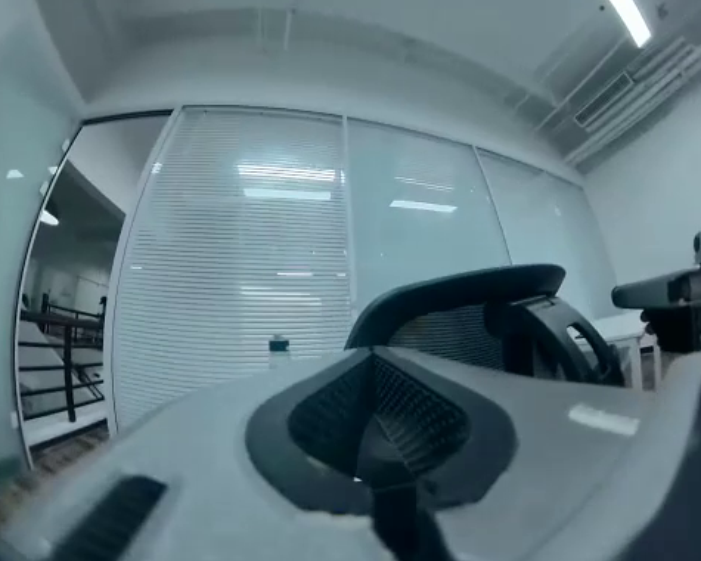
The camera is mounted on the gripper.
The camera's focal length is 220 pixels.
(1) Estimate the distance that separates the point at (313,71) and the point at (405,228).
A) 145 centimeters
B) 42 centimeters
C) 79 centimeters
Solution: A) 145 centimeters
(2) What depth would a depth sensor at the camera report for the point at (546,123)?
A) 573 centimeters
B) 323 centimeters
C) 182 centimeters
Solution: C) 182 centimeters
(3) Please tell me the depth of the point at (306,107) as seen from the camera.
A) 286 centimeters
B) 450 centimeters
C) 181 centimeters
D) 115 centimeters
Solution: D) 115 centimeters
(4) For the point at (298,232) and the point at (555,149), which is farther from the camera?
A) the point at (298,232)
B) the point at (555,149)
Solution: B) the point at (555,149)
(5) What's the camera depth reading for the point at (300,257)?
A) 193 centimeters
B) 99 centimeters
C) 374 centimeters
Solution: B) 99 centimeters
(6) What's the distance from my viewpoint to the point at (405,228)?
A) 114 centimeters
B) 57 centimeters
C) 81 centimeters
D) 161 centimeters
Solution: A) 114 centimeters
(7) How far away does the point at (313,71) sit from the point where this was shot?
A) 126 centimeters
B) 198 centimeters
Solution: A) 126 centimeters
